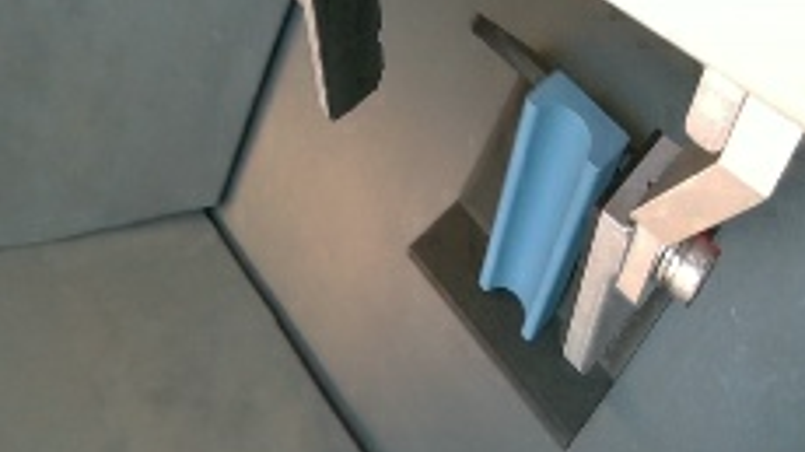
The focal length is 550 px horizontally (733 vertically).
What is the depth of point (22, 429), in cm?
38.8
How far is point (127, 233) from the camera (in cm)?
44.5
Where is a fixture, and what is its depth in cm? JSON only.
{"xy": [495, 282], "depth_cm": 29.8}
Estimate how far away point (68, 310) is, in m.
0.420
